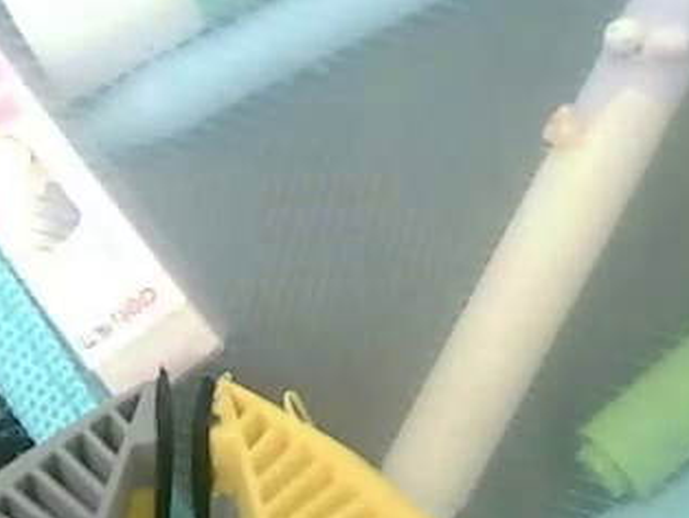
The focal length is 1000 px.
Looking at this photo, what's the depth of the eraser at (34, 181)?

5.6 inches.

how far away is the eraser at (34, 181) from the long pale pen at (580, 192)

Around 3.4 inches.

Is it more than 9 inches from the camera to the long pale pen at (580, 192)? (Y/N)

N

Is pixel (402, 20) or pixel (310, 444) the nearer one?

Pixel (310, 444) is nearer.

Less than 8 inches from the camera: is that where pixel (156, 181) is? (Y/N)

Y

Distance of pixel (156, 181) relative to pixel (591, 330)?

About 2.9 inches, straight-line.

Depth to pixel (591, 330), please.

I'd say 6.5 inches.

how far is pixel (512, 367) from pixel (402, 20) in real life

I get 2.3 inches.

